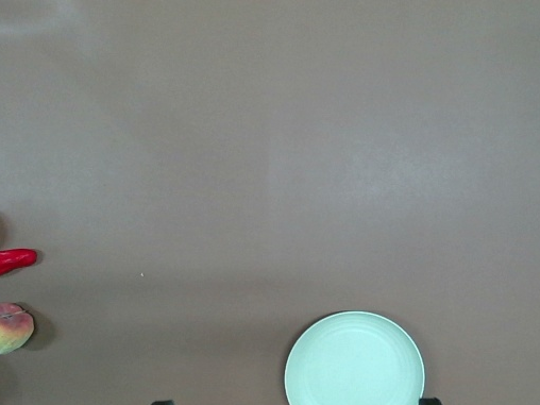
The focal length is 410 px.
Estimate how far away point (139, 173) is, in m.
0.642
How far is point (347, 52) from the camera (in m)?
0.623
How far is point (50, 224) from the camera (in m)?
0.650
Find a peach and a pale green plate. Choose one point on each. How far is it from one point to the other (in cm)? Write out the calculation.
Peach: pixel (6, 323), depth ≈ 62.0 cm
Pale green plate: pixel (354, 374), depth ≈ 66.7 cm
Difference across the image ≈ 54.0 cm
Depth difference = 66.7 - 62.0 = 4.7 cm
Total distance = √(difference across the image² + depth difference²) = √(54.0² + 4.7²) = 54.2 cm
